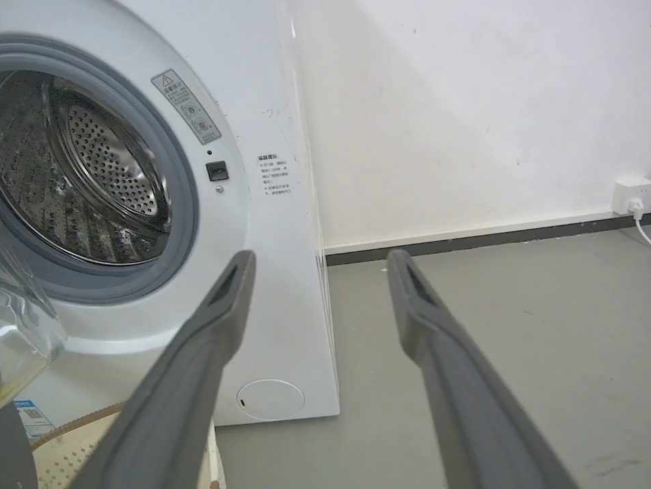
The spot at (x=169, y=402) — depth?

around 6.2 cm

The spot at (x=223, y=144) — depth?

around 36.6 cm

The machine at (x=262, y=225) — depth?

around 39.6 cm

